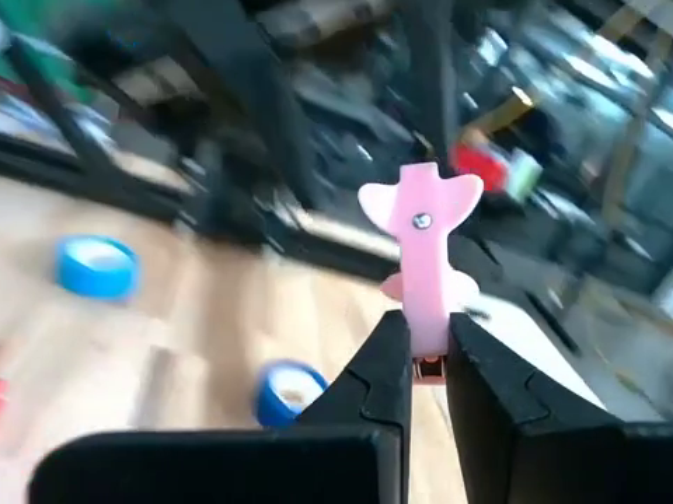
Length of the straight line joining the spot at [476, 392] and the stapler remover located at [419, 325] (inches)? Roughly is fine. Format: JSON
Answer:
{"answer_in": 1}
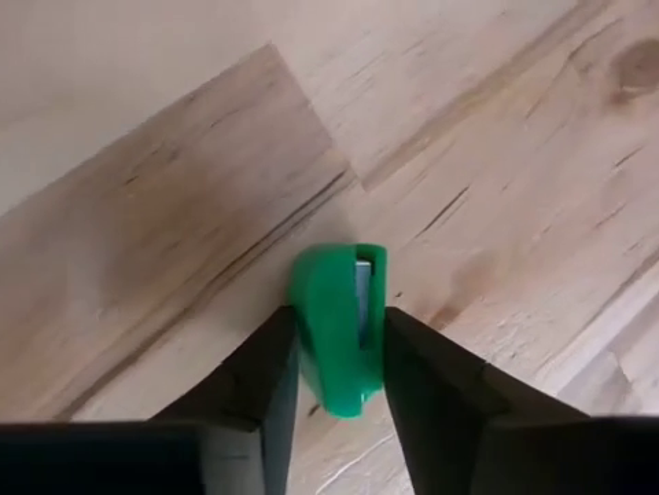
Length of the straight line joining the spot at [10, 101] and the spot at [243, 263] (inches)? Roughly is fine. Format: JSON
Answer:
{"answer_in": 2}
